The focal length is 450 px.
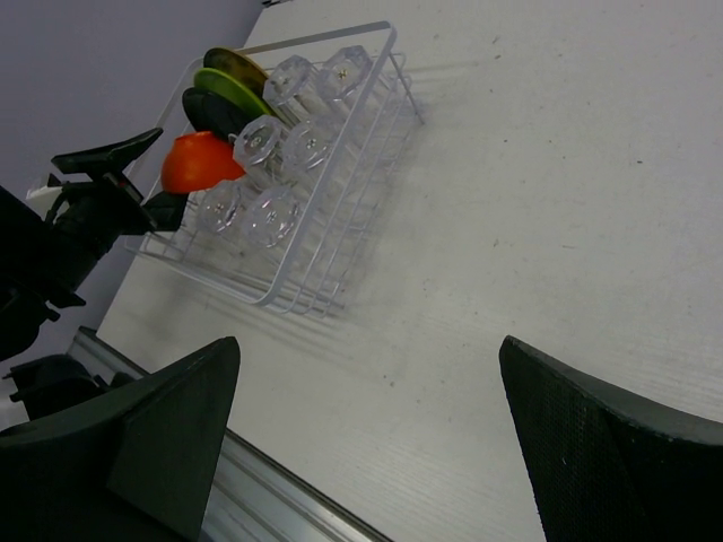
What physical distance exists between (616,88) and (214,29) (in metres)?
0.754

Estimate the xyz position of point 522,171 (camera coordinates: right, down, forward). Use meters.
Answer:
(0.144, -0.101, 0.420)

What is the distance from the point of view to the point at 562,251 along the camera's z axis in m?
0.370

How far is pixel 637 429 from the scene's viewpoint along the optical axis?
0.243ft

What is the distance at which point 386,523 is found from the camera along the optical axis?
363mm

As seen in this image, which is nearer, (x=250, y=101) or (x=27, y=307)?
(x=27, y=307)

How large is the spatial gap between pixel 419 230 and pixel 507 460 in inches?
9.08

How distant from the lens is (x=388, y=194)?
50.2 cm

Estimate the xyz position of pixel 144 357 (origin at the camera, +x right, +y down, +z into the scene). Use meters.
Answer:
(-0.331, 0.116, 0.644)

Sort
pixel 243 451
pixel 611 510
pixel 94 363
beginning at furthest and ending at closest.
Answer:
1. pixel 94 363
2. pixel 243 451
3. pixel 611 510

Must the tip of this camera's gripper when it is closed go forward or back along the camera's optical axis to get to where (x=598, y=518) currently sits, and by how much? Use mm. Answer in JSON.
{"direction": "back", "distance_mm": 64}

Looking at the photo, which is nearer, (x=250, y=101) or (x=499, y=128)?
(x=499, y=128)

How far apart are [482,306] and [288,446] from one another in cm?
23.7

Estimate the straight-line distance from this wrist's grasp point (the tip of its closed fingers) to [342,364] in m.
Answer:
0.306

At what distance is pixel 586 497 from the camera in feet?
0.295

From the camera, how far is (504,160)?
0.434 m

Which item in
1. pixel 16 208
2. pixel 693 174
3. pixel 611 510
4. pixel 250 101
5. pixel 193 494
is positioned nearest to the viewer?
pixel 611 510

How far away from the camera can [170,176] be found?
0.543m

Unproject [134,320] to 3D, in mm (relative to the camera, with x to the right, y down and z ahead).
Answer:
(-373, 67, 698)

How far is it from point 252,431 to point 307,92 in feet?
1.220

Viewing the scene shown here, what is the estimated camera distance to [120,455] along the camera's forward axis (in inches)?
3.16

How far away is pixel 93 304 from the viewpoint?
782 millimetres

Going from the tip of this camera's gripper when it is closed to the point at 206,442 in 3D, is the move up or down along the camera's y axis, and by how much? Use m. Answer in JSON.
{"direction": "down", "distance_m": 0.027}

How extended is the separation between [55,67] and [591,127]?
758mm

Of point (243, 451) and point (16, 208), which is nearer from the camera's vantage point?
point (16, 208)

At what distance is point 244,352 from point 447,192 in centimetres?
30.0

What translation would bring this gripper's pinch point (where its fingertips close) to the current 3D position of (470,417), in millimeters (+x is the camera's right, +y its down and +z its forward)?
(82, 95, 210)
